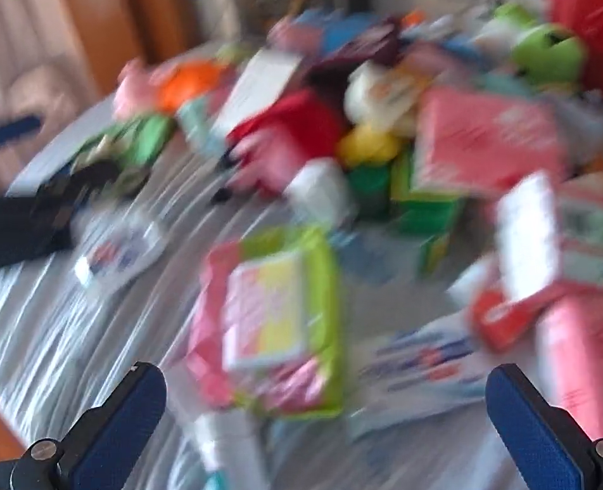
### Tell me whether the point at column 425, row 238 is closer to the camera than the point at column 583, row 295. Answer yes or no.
No

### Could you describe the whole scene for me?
A blurry view shows a surface with a shiny, wrinkled silvery-grey covering, crowded with colourful packets, boxes and what look like soft toys. Most of the clutter is piled toward the back and right, with a few packets lying nearer the front. Two dark blue gripper fingers reach in from the bottom corners.

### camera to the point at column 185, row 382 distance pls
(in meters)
0.267

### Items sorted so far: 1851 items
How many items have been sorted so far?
1851 items

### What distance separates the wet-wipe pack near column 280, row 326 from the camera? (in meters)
0.267

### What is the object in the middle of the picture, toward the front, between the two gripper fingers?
It is a shiny pink and lime-green packet with a pale panel on its front.

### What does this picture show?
It shows a blurry, cluttered surface covered with colourful packets, boxes and toy-like items, seen from between two gripper fingers.

